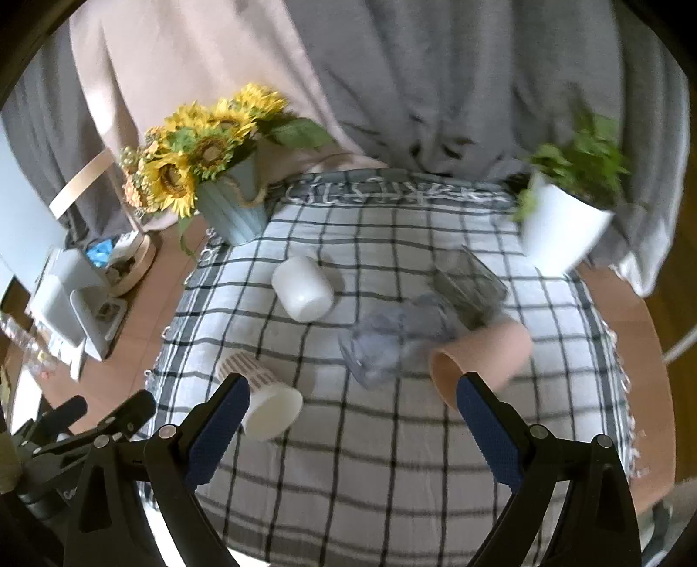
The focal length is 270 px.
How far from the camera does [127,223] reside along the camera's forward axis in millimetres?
514

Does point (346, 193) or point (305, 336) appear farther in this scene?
point (346, 193)

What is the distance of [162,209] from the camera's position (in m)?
0.287

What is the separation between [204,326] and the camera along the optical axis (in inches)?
14.25

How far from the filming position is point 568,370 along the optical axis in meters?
0.262

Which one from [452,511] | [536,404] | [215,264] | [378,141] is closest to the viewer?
[452,511]

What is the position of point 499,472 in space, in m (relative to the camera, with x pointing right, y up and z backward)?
(0.048, -0.056, -0.064)

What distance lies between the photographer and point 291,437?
0.265m

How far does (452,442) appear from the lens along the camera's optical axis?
244 mm

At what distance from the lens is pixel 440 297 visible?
1.153 feet

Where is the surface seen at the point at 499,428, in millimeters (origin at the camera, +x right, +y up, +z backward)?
(47, -41, -70)

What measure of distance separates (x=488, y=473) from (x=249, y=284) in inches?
16.43

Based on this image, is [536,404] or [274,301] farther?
[274,301]

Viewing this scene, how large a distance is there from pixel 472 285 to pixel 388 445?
0.207 meters

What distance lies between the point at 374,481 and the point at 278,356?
7.47 inches

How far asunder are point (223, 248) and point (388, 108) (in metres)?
0.388

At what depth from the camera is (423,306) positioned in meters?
0.347

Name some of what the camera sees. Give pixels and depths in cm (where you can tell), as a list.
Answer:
- black-and-white checked cloth (370, 436): 26.0 cm
- clear square glass cup (471, 290)
- bluish see-through cup (375, 345)
- pinkish-tan cup (479, 353): 23.1 cm
- green leafy plant (562, 218): 26.8 cm
- plain white cup (303, 290): 31.4 cm
